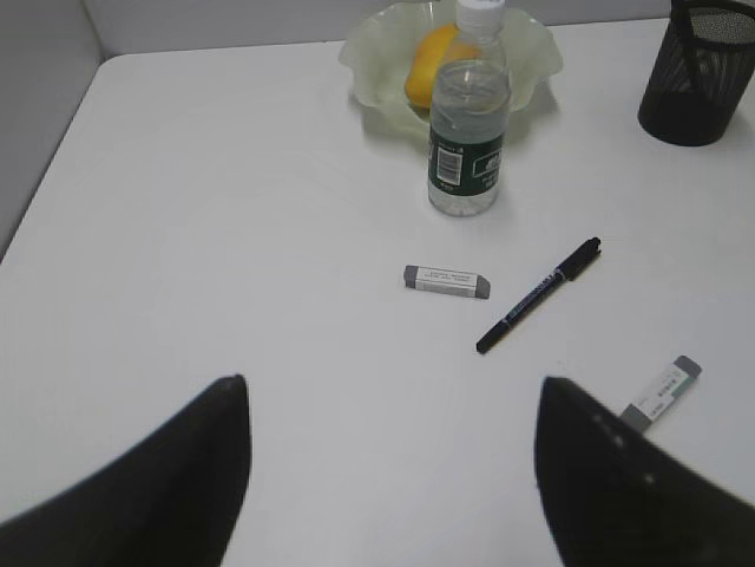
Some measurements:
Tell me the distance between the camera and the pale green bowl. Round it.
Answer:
61 cm.
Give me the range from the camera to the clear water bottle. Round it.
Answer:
41 cm.
